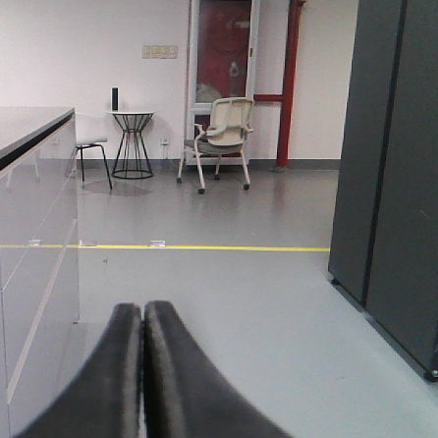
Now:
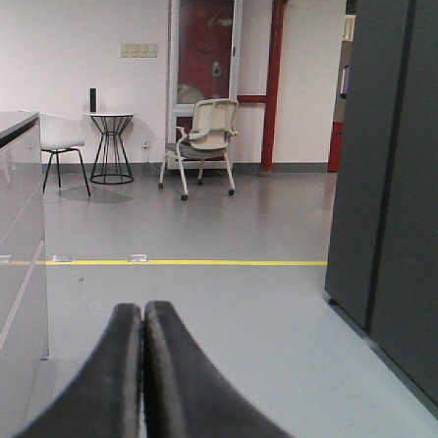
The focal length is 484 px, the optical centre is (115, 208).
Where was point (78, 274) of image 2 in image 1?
[102, 256]
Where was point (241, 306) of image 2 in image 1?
[251, 285]
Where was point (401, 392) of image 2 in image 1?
[390, 355]
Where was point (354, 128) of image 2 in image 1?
[354, 122]
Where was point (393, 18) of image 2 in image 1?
[387, 24]
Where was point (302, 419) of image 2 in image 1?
[300, 373]
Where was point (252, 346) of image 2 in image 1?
[259, 316]
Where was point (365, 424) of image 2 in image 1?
[355, 378]
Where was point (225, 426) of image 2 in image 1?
on the gripper
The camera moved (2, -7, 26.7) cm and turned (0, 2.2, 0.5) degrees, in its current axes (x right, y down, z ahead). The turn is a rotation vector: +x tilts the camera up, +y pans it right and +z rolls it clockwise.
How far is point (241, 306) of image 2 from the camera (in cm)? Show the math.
Match in image 1: (251, 285)
Lens distortion: small
Corrected for the turn = (251, 285) rotated by (0, -2.2, -0.5) degrees = (232, 283)
Disparity in y = 283 - 306 = -23 px
Pixels from centre = 283 - 208 = 75 px
Depth = (focal length × move down - pixels from centre × move ahead) / disparity = (484 × (-7) - 75 × 26.7) / (-23) = (-3388 - 2002.5) / (-23) = -5390.5 / (-23) = 234.4 cm
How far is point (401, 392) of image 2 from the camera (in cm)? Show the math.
Match in image 1: (390, 355)
Lens distortion: small
Corrected for the turn = (390, 355) rotated by (0, -2.2, -0.5) degrees = (367, 350)
Disparity in y = 350 - 392 = -42 px
Pixels from centre = 350 - 208 = 142 px
Depth = (focal length × move down - pixels from centre × move ahead) / disparity = (484 × (-7) - 142 × 26.7) / (-42) = (-3388 - 3791.4) / (-42) = -7179.4 / (-42) = 170.9 cm
